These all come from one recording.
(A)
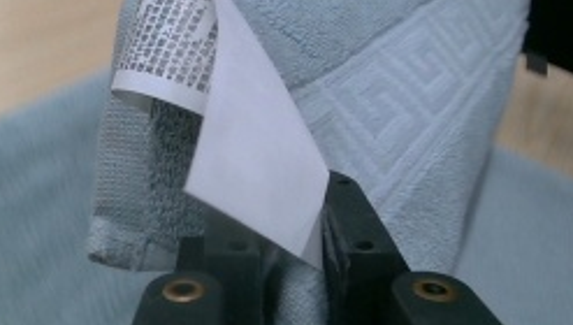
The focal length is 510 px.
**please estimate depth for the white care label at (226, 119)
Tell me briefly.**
The white care label at (226, 119) sits about 95 millimeters away.

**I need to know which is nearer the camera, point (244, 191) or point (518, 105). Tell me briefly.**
Point (244, 191), it seems.

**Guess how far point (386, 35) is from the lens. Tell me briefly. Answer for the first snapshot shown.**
Depth: 221 millimeters.

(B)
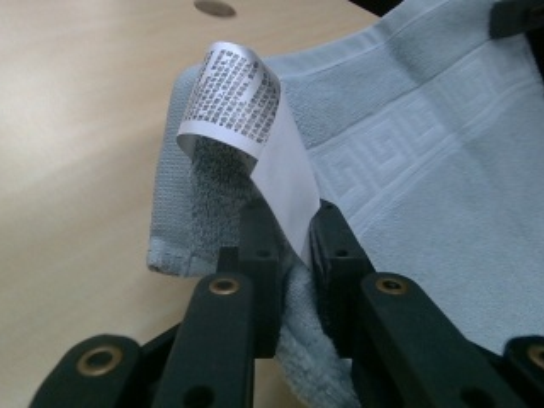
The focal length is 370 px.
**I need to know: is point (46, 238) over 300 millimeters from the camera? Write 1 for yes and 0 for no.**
0

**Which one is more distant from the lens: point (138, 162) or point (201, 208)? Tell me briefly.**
It's point (138, 162).

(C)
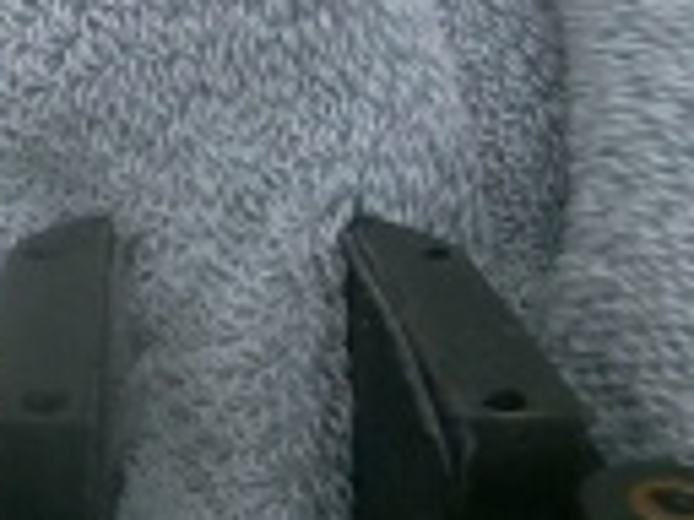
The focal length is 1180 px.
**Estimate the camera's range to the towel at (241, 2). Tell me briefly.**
Roughly 111 millimeters.

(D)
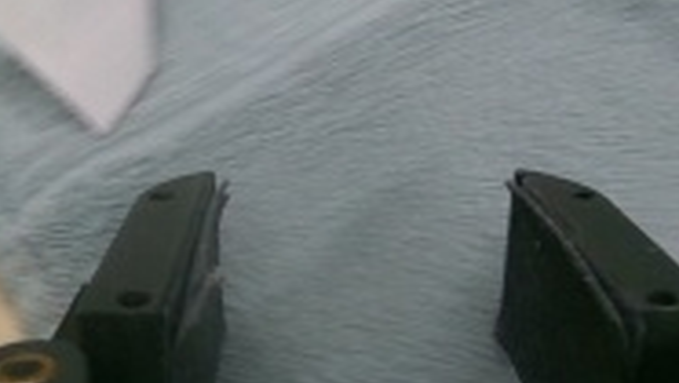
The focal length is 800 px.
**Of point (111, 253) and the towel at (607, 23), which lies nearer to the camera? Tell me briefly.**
The closer one is point (111, 253).

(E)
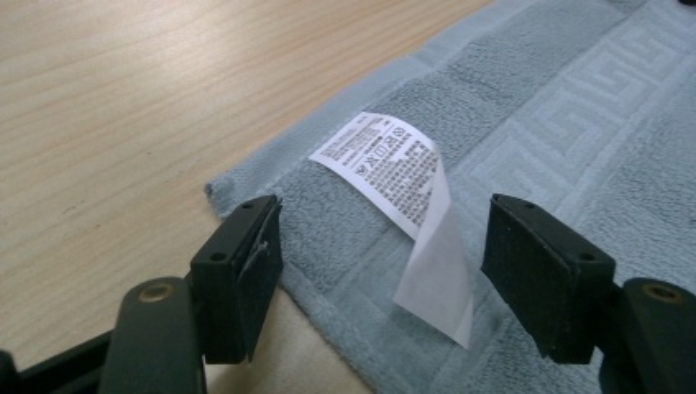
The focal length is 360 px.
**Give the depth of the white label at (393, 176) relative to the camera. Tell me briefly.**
132 millimeters from the camera.

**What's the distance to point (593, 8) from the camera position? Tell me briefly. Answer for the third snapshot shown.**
Its depth is about 119 millimeters.

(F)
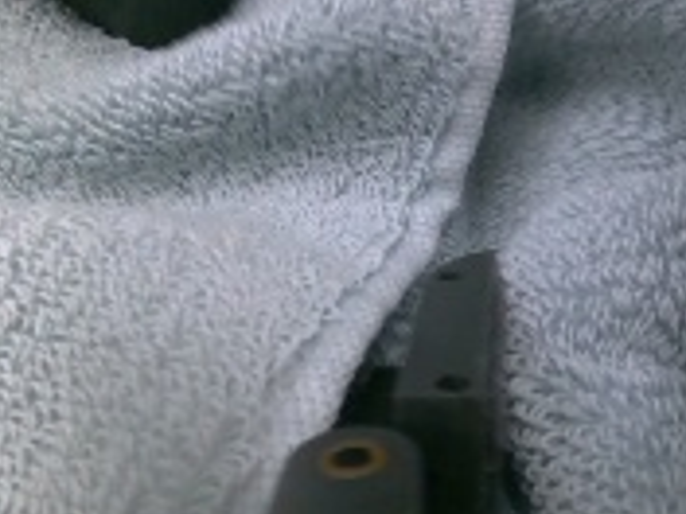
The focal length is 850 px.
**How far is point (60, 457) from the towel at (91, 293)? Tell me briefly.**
That's roughly 21 millimeters.

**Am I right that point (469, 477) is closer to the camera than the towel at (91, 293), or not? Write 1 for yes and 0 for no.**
1

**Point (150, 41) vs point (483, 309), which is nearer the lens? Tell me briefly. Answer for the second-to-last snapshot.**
Point (483, 309) is nearer.

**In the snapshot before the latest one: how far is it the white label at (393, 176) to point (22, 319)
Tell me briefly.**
Just about 119 millimeters.

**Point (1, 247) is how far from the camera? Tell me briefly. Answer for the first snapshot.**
Close to 220 millimeters.

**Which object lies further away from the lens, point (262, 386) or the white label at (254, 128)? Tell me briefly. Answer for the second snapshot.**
Farther: point (262, 386)

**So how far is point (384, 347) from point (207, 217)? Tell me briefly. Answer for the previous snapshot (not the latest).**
I'd say 70 millimeters.

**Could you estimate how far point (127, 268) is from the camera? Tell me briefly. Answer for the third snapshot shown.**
Roughly 100 millimeters from the viewpoint.

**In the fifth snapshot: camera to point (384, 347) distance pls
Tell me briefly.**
Its depth is about 106 millimeters.

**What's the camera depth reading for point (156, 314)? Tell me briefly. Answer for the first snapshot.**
Roughly 66 millimeters.

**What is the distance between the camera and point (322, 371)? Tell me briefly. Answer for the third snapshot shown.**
I'd estimate 99 millimeters.

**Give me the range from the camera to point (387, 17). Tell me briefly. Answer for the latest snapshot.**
The camera is 125 millimeters from point (387, 17).

